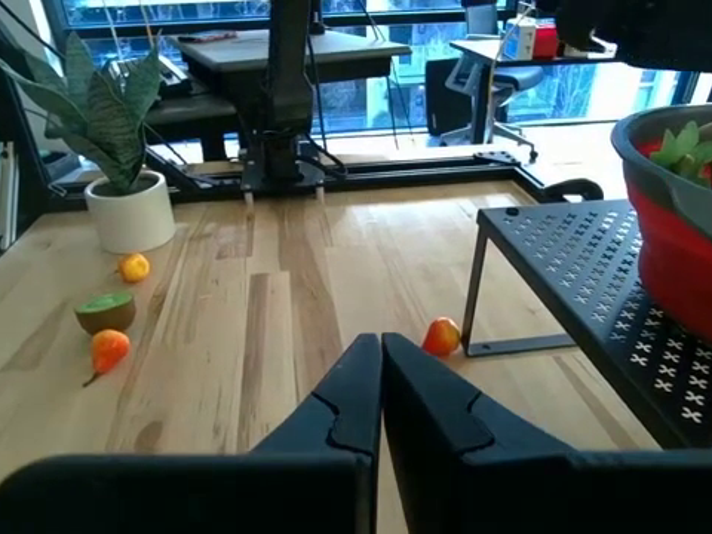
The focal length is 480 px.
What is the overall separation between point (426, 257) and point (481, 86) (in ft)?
7.90

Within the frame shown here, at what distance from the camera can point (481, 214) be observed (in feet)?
1.17

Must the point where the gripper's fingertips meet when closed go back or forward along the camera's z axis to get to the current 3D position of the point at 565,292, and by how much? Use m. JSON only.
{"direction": "forward", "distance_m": 0.154}

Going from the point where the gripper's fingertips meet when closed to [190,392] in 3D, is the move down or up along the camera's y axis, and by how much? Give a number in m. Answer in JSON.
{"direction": "down", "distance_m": 0.084}

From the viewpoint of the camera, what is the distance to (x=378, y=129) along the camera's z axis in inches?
142.48

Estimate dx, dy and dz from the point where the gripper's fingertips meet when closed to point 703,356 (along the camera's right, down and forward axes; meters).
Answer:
(0.148, 0.022, 0.108)

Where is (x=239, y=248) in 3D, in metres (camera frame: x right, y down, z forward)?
(-0.145, -0.023, 0.595)

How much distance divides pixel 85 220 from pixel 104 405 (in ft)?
1.30

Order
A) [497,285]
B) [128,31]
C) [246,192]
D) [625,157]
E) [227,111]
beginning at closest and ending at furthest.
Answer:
[625,157] → [497,285] → [246,192] → [227,111] → [128,31]

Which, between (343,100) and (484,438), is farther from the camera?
(343,100)

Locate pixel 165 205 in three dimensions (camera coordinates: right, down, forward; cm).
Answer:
(-24.4, -7.9, 60.6)

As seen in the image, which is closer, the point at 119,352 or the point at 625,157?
the point at 625,157

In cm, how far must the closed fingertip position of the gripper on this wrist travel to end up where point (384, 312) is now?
37.1

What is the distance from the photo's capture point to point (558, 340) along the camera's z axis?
43.7 cm

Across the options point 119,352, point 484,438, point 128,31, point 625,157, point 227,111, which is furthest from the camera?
point 128,31

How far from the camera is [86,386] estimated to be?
39.2cm

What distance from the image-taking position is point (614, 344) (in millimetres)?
227

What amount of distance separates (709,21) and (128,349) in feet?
1.52

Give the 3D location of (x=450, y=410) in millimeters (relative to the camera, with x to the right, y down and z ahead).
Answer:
(13, 21, 69)

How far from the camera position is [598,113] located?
12.075ft

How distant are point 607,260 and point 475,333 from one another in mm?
175

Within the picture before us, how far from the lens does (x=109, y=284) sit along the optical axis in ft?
1.73

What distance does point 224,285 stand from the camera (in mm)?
525

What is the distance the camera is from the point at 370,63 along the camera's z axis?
110.3 centimetres

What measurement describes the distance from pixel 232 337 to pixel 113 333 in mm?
102

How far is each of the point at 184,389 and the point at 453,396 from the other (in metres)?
0.36

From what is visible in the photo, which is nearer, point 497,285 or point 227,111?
point 497,285
